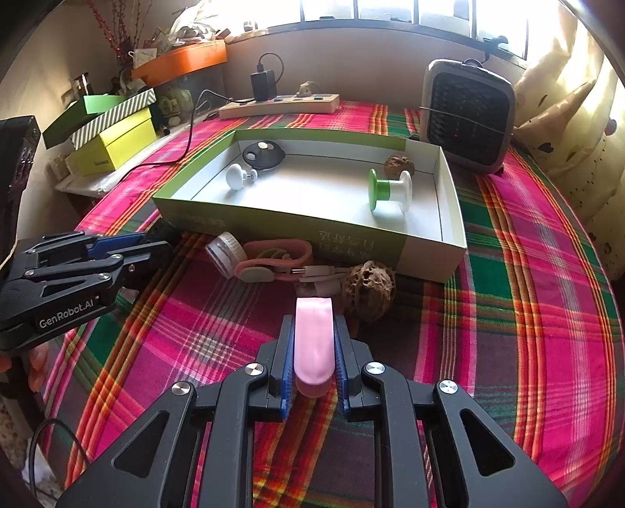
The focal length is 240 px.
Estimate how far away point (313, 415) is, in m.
0.100
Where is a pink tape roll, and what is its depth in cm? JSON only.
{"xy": [313, 355], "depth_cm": 9.7}
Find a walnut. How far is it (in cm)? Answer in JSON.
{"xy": [370, 283], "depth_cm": 11.4}
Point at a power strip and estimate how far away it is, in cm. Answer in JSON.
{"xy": [320, 103], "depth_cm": 36.9}
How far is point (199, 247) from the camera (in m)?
0.177
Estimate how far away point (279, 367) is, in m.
0.080
